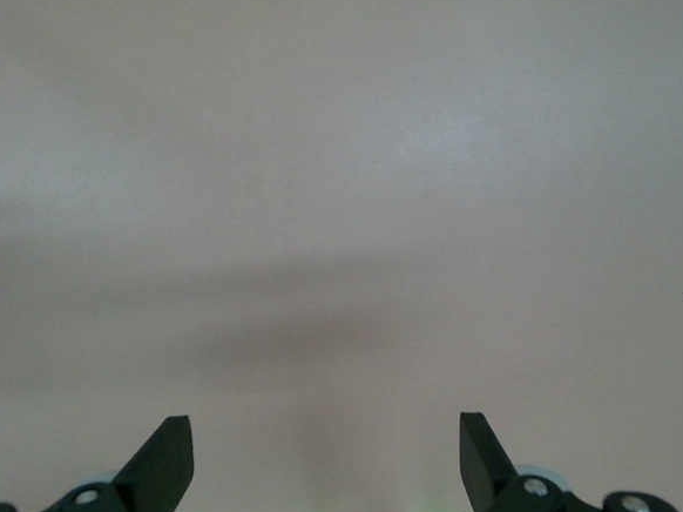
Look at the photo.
Q1. Could you estimate how far the spot at (134, 493) is from the camera? Reply in plain English.
A1. The camera is 4.6 inches from the spot at (134, 493).

Q2. Work out how far the spot at (209, 288) is from the camera's viewpoint. Reply in plain English.
A2. Maybe 26.9 inches.

Q3. If you measured straight from the spot at (22, 71) to the spot at (353, 32) with a ruler, what would you get? Reply in plain English.
A3. 18.8 inches

